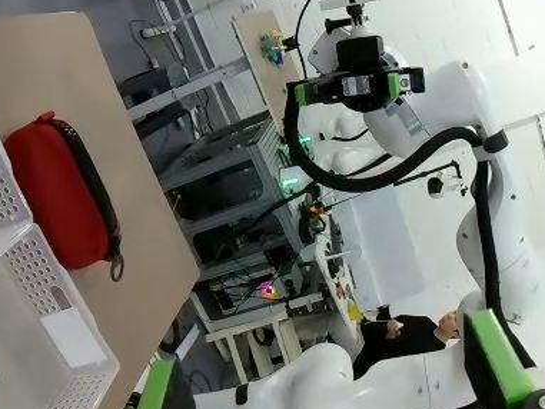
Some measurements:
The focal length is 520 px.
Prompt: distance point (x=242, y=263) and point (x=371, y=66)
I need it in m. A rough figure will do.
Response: 2.34

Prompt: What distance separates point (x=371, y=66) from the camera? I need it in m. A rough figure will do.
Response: 0.60

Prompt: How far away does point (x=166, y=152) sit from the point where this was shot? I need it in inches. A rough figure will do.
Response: 124

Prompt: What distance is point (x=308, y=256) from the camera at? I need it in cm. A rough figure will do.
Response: 270

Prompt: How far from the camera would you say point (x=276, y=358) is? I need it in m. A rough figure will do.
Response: 3.09

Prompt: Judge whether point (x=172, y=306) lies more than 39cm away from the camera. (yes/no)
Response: Yes.

